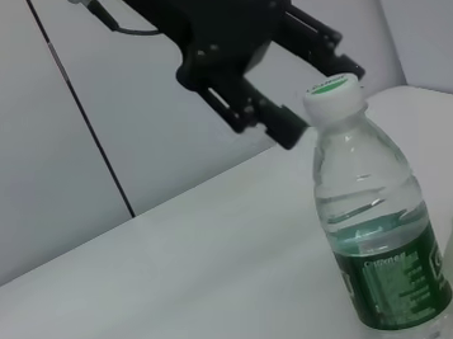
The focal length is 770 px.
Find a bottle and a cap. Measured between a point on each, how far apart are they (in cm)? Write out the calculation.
Bottle: pixel (371, 207), depth ≈ 42.8 cm
Cap: pixel (336, 99), depth ≈ 41.1 cm
Gap across the image ≈ 6.2 cm
Depth gap = 42.8 - 41.1 = 1.7 cm
Straight-line distance = sqrt(gap across the image^2 + depth gap^2) = sqrt(6.2^2 + 1.7^2) = 6.4 cm
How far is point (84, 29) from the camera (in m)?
0.81
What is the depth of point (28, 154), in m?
0.83
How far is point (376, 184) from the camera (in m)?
0.42
